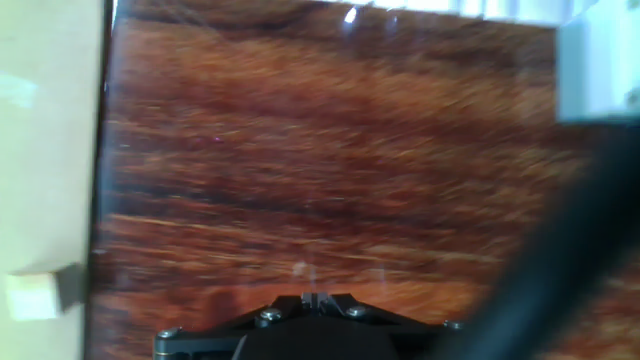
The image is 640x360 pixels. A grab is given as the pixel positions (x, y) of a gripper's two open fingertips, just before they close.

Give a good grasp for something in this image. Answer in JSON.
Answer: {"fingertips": [[1, 256], [105, 314]]}

